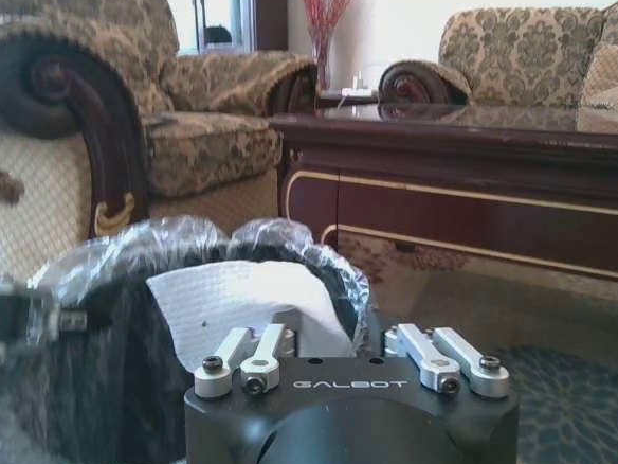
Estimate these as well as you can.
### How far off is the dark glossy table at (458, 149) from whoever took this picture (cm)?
61.4 cm

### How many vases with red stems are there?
There is one vase with red stems.

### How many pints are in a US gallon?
Eight pints.

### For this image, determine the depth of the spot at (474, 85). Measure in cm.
220.3 cm

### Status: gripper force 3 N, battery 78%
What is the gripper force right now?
The gripper force is 3 N.

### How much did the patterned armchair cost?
Can't tell from a photo.

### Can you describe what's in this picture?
A black robot gripper is beside a plastic-lined bin with a white tissue in it, in a living room with ornate patterned seats and a dark glossy table.

